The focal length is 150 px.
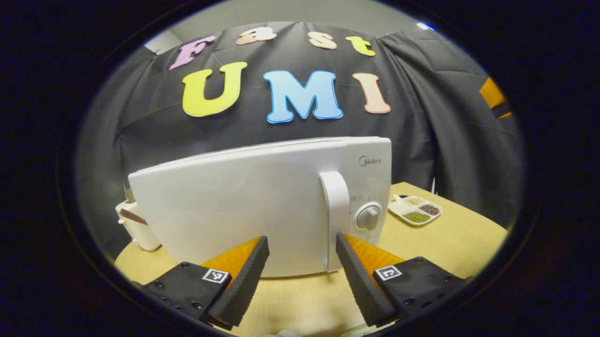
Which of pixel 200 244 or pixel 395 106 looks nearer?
pixel 200 244

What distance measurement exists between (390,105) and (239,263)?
94.7 centimetres

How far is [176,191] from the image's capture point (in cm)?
14.3

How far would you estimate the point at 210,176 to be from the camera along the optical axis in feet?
0.480

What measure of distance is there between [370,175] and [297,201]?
9.8 cm

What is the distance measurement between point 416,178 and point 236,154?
95.2 cm

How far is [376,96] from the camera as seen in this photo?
0.652m

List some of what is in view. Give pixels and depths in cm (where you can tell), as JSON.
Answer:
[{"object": "white divided tray", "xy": [415, 209], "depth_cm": 35.2}, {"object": "microwave oven", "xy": [262, 206], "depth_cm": 16.1}, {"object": "round grey knob", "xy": [369, 216], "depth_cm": 17.9}, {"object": "bench", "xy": [450, 247]}]

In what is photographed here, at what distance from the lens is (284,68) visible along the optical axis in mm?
572

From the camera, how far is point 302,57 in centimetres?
58.5

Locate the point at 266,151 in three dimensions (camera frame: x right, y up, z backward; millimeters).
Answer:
(-35, 22, -151)

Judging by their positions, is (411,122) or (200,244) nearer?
(200,244)

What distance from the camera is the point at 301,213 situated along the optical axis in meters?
0.169

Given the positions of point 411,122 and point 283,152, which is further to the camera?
point 411,122

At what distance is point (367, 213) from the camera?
182mm

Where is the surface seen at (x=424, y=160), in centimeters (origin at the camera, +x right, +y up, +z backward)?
(78.4, 7.2, -69.7)

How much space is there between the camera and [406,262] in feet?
0.209

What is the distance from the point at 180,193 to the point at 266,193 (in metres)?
0.116
